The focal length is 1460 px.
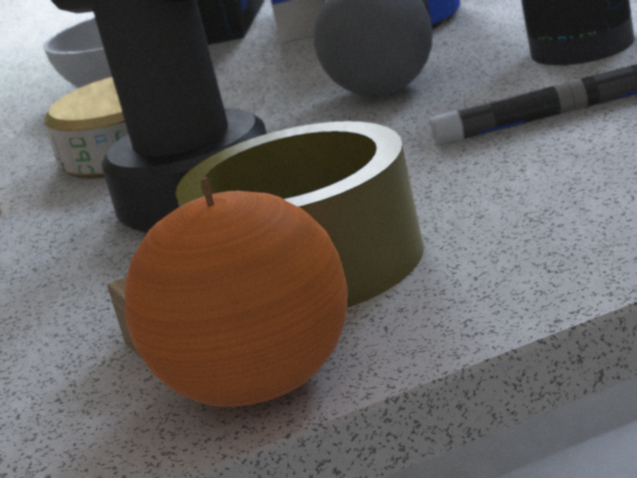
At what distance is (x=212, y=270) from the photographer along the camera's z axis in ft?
1.609

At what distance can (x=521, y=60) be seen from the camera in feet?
2.718

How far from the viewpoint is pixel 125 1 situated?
0.674 m

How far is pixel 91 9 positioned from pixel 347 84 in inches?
6.70

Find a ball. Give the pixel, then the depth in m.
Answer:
(373,43), 0.787 m

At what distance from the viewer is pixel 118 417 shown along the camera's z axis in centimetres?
54.5

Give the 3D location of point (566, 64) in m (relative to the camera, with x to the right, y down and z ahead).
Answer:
(0.137, -0.096, 0.803)

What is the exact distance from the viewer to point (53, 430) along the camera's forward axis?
547 mm

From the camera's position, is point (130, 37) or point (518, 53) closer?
point (130, 37)

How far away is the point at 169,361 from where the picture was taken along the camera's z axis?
501mm

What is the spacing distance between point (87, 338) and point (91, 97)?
0.811 feet

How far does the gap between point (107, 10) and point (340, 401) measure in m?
0.253

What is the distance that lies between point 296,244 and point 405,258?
0.353 feet

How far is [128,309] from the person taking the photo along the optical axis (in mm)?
514

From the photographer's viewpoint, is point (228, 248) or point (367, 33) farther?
point (367, 33)

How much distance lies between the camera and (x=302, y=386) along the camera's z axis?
53.5 cm

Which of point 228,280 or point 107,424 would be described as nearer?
point 228,280

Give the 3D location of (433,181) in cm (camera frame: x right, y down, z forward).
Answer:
(5.4, -2.7, 69.1)
